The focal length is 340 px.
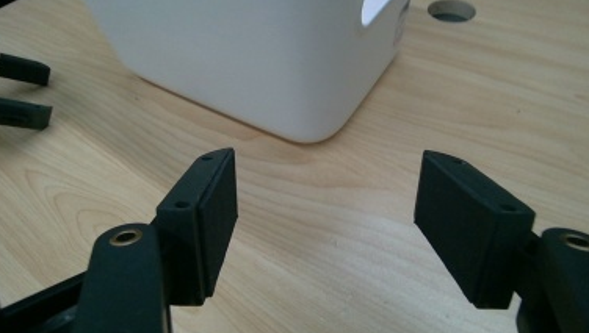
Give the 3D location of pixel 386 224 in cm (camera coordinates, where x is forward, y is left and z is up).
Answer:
(22.0, -5.9, -3.8)

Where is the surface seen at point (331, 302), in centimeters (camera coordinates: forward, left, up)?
(19.5, -2.1, -7.8)

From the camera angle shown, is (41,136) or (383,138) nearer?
(383,138)

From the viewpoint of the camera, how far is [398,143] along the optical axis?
26.0 cm

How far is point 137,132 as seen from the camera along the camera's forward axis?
0.297 meters

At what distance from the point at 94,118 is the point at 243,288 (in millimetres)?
222

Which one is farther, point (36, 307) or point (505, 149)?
point (505, 149)

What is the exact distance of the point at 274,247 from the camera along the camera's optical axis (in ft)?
0.719

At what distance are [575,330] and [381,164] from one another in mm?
202

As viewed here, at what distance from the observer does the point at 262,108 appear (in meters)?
0.244

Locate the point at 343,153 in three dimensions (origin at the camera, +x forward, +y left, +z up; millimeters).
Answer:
(258, -37, 10)

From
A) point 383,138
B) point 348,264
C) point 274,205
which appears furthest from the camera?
point 383,138

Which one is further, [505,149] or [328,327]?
[505,149]

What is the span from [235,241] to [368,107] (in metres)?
0.155

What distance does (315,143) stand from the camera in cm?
26.8

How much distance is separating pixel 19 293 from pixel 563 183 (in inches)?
14.27

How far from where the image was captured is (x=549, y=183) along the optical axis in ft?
0.741

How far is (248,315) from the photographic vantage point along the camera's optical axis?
0.644 feet

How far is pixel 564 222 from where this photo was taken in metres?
0.208

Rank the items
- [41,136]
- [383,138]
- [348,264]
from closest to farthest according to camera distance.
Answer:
[348,264], [383,138], [41,136]

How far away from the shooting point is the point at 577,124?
0.833 ft

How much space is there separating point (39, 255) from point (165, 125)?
131 millimetres

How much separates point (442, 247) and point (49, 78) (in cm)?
41.8
